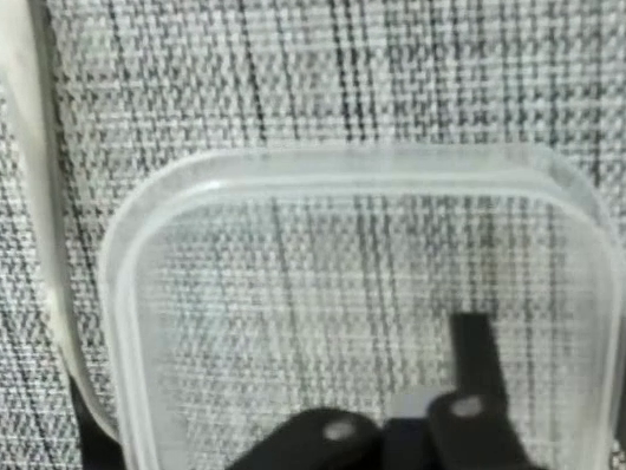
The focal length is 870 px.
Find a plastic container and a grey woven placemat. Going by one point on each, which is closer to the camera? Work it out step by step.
Plastic container: pixel (298, 259), depth ~ 18.8 cm
Grey woven placemat: pixel (571, 8), depth ~ 15.2 cm
Depths: 15.2 < 18.8
Closer: grey woven placemat
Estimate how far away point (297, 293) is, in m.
0.192
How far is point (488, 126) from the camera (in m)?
0.165
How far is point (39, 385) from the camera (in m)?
0.222
